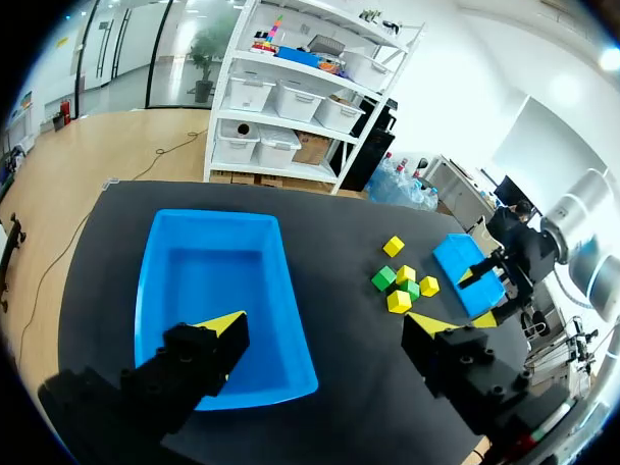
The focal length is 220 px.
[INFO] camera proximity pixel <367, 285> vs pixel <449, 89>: pixel <367, 285>
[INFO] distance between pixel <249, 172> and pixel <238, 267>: 147 cm
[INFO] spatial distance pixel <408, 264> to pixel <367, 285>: 15 cm
